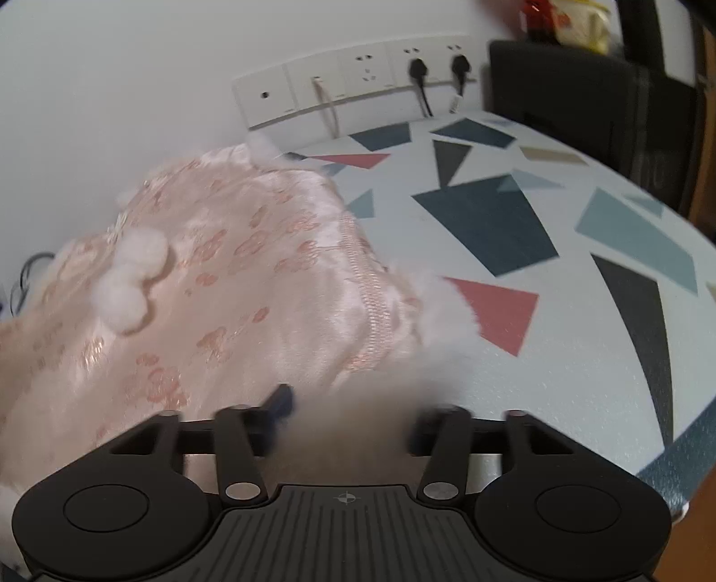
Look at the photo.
how far away is the spot at pixel [399, 256] from the camera in this shot
Use a full sentence.
The z-distance from the camera to the spot at pixel [399, 256] is 0.266 meters.
how much further is the wall socket strip seen at [359, 80] than the spot at pixel [591, 141] from the cam
Use a full sentence.
How much farther the wall socket strip seen at [359, 80] is than the spot at pixel [591, 141] from the camera: 0.125 meters.
Depth reading at the dark chair seen at [584, 116]? Use a full sentence.
From the viewpoint of this photo, the dark chair seen at [584, 116] is 0.365 meters away.
Quick check: how far is the spot at pixel [483, 55] from the wall socket strip seen at [359, 80]? Use a full sentence.
The real-world distance between the spot at pixel [483, 55] and the wall socket strip seen at [359, 80] is approximately 0.261 meters.
What's the range from the camera to the spot at pixel [483, 55]? Use a full sentence.
The photo places the spot at pixel [483, 55] at a depth of 0.510 meters.
Which sits in front relative to the camera, the spot at pixel [561, 420] or the spot at pixel [479, 105]? Use a full sentence.
From the camera's viewpoint, the closer of the spot at pixel [561, 420] and the spot at pixel [479, 105] is the spot at pixel [561, 420].
The spot at pixel [245, 102] is how far from the camera? Use a full sentence.
The estimated depth of the spot at pixel [245, 102] from the camera is 0.469 meters.
For this image, determine the depth of the spot at pixel [563, 230]. Use a full sentence.
From the viewpoint of this photo, the spot at pixel [563, 230] is 0.257 meters away.
